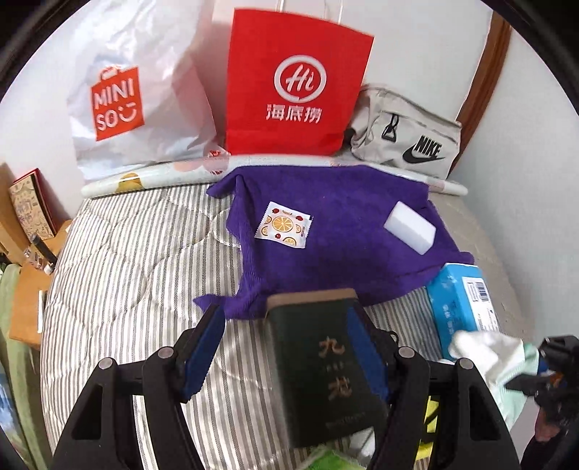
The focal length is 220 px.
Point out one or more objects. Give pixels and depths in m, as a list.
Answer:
- white sponge block (409,226): 0.293 m
- dark green tin (322,365): 0.141 m

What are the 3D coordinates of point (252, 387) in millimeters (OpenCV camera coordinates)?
(-31, 126, 177)

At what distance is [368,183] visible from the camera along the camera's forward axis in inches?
13.87

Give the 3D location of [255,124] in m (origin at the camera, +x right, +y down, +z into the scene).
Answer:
(-0.052, -0.215, 0.331)

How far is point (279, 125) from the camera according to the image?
1.113 feet

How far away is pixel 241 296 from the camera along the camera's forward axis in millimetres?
190

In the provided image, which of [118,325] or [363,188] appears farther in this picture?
[363,188]

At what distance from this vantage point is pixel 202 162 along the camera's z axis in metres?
0.292

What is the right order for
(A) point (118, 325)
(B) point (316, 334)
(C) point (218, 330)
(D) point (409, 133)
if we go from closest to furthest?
(C) point (218, 330) → (B) point (316, 334) → (A) point (118, 325) → (D) point (409, 133)

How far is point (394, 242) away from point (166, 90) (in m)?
0.383

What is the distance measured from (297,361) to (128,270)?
21.9 centimetres

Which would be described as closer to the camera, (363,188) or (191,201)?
(191,201)

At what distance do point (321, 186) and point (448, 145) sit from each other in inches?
15.08

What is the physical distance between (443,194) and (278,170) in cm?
45.2

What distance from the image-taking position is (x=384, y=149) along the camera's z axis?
0.386 m

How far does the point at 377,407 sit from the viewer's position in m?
0.125

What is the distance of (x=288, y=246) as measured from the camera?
26.7 centimetres

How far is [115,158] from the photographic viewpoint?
0.781ft
